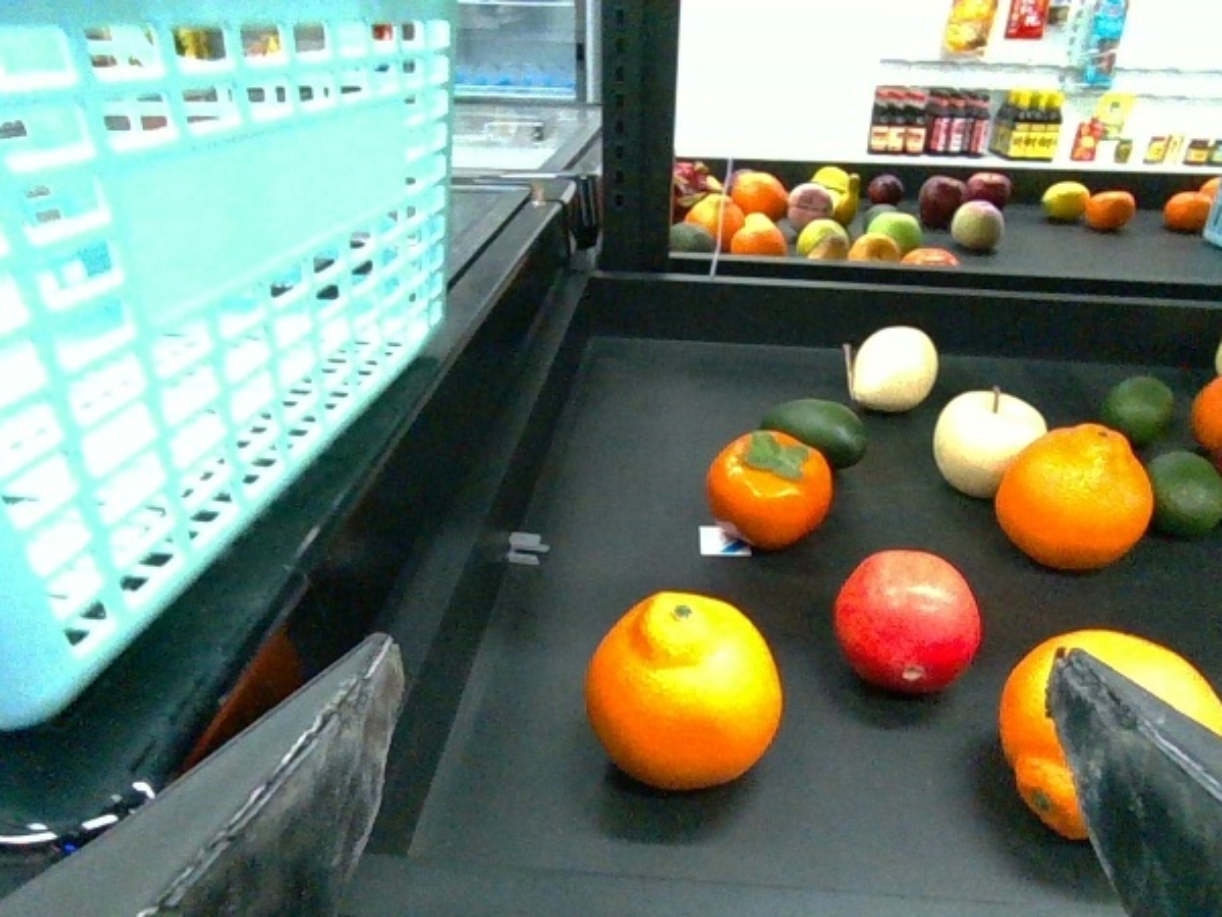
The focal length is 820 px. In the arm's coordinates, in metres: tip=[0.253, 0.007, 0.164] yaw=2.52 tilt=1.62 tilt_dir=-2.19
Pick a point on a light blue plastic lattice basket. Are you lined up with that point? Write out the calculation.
Light blue plastic lattice basket: at (206, 306)
Where the gripper would land if lowered vertically: below the image
Gap right in the image: about -0.144 m
Gap up in the image: about 0.165 m
Image right, in the arm's axes = (cos(yaw), sin(yaw)) = (cos(2.52), sin(2.52)) = (-0.813, 0.582)
Image up, in the arm's axes = (-sin(yaw), cos(yaw)) = (-0.582, -0.813)
Move = gap right * image right + gap up * image up = -0.144 * (-0.813, 0.582) + 0.165 * (-0.582, -0.813) = (0.021, -0.218) m
Target = tip + move = (0.253, 0.007) + (0.021, -0.218) = (0.274, -0.211) m
Distance to move = sqrt(0.021^2 + (-0.218)^2) = 0.219 m
Lined up (within 0.02 m)? 0.219 >= 0.02, so no
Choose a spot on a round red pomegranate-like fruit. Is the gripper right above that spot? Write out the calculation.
Round red pomegranate-like fruit: at (911, 618)
Where the gripper would land if lowered vertically: below the image
Gap right in the image: about 0.144 m
Gap up in the image: about 0.295 m
Image right, in the arm's axes = (cos(yaw), sin(yaw)) = (cos(2.52), sin(2.52)) = (-0.813, 0.582)
Image up, in the arm's axes = (-sin(yaw), cos(yaw)) = (-0.582, -0.813)
Move = gap right * image right + gap up * image up = 0.144 * (-0.813, 0.582) + 0.295 * (-0.582, -0.813) = (-0.289, -0.156) m
Target = tip + move = (0.253, 0.007) + (-0.289, -0.156) = (-0.036, -0.149) m
Distance to move = sqrt((-0.289)^2 + (-0.156)^2) = 0.328 m
Lined up (within 0.02 m)? 0.328 >= 0.02, so no
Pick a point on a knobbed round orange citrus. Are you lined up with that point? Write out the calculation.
Knobbed round orange citrus: at (683, 691)
Where the gripper would land if lowered vertically: below the image
Gap right in the image: about 0.012 m
Gap up in the image: about 0.225 m
Image right, in the arm's axes = (cos(yaw), sin(yaw)) = (cos(2.52), sin(2.52)) = (-0.813, 0.582)
Image up, in the arm's axes = (-sin(yaw), cos(yaw)) = (-0.582, -0.813)
Move = gap right * image right + gap up * image up = 0.012 * (-0.813, 0.582) + 0.225 * (-0.582, -0.813) = (-0.141, -0.176) m
Target = tip + move = (0.253, 0.007) + (-0.141, -0.176) = (0.112, -0.169) m
Distance to move = sqrt((-0.141)^2 + (-0.176)^2) = 0.226 m
Lined up (within 0.02 m)? 0.226 >= 0.02, so no
